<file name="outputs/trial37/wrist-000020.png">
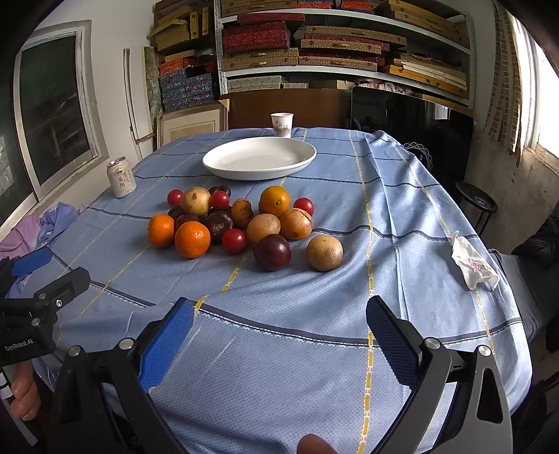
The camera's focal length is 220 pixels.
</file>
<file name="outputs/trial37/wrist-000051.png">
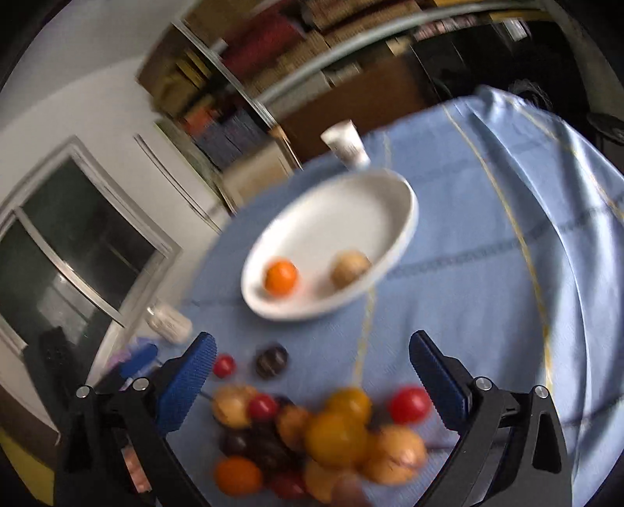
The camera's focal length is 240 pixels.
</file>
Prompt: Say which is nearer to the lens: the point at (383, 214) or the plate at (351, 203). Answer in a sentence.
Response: That's the point at (383, 214).

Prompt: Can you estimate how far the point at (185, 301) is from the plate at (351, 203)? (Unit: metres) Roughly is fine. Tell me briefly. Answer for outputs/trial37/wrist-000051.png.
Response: Straight line: 0.46 meters.

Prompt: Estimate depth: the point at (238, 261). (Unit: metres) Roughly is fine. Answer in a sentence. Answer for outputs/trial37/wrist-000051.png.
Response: It's about 0.49 meters away.

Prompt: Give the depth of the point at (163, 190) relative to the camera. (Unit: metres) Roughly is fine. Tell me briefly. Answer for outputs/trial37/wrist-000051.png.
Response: 1.30 meters or so.

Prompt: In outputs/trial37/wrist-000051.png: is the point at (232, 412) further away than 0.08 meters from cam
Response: Yep

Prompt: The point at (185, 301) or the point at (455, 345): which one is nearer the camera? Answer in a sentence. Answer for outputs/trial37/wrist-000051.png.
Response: The point at (455, 345) is nearer the lens.

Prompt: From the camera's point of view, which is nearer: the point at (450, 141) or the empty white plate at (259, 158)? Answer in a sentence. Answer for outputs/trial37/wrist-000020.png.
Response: The empty white plate at (259, 158) is closest.

